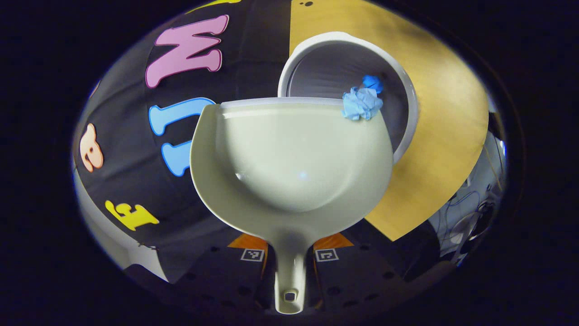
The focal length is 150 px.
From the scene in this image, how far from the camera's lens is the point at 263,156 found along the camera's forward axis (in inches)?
5.48

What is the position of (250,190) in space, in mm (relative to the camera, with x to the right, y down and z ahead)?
(-38, 31, 137)

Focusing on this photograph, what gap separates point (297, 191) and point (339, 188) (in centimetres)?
4.3

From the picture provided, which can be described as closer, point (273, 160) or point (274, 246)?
point (274, 246)

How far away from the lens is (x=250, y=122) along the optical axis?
137 mm

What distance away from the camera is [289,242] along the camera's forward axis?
0.323 feet

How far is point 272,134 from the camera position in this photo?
0.14m

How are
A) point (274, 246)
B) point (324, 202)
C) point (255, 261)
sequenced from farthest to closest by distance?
1. point (324, 202)
2. point (274, 246)
3. point (255, 261)

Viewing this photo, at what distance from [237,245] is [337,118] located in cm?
15.4

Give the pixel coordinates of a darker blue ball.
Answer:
[373,83]

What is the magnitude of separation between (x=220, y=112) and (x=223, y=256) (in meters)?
0.15

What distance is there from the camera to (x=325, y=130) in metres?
0.14

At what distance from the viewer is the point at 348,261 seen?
57 mm

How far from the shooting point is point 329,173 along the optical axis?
13.8cm

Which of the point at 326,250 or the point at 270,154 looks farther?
the point at 270,154

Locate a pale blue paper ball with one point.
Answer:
(361, 103)

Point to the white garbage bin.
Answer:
(407, 135)

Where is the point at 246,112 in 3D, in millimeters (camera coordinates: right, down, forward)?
(-44, -59, 136)

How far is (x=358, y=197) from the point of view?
0.12 meters

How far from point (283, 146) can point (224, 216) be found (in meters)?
0.09

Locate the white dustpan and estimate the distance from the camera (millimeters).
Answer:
[289, 158], 139 millimeters
